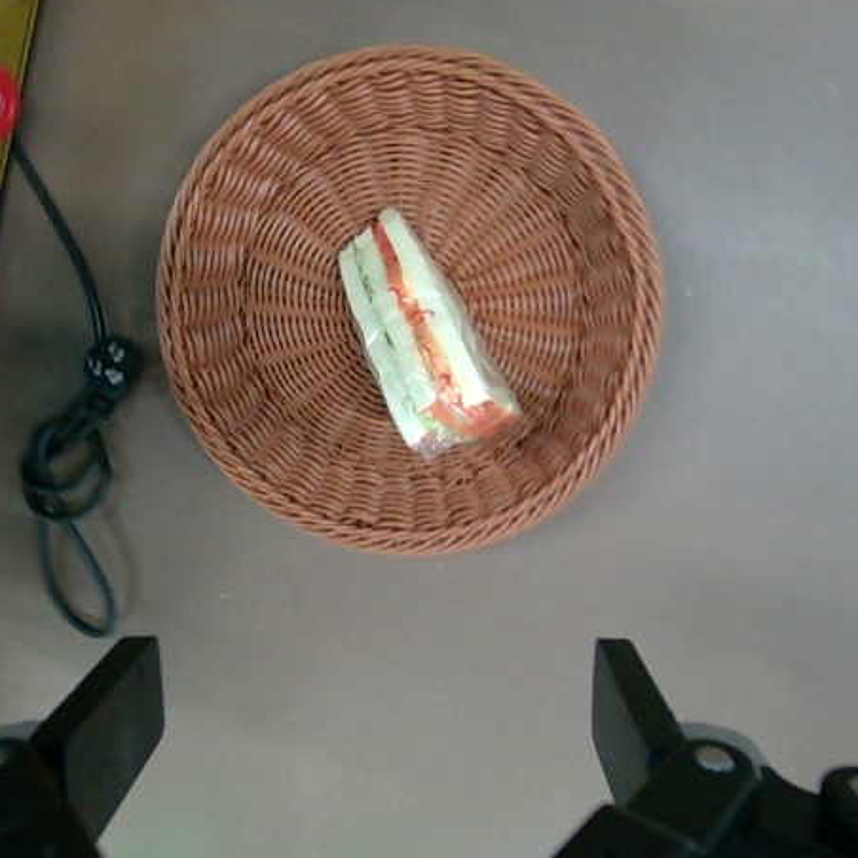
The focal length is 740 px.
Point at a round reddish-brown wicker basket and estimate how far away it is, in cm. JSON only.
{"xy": [251, 384], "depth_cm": 47.8}
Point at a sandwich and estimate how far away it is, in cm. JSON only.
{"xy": [426, 350], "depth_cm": 37.9}
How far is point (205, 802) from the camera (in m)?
0.579
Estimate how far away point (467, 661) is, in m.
0.534
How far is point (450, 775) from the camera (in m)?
0.558
